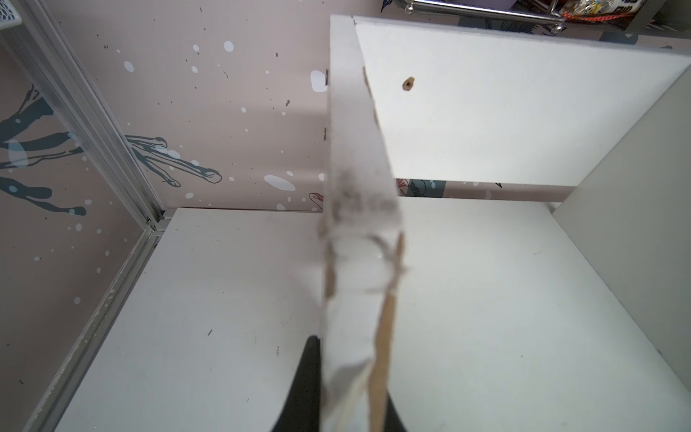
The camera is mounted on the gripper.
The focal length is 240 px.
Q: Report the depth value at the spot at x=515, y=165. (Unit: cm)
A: I'd estimate 15.8 cm.
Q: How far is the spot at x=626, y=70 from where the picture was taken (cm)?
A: About 12.2 cm from the camera.
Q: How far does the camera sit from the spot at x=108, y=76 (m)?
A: That's 0.352 m.
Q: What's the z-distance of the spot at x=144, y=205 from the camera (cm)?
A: About 48.3 cm from the camera.
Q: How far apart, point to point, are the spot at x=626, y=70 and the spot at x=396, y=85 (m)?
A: The distance is about 0.116 m.
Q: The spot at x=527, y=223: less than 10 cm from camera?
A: No
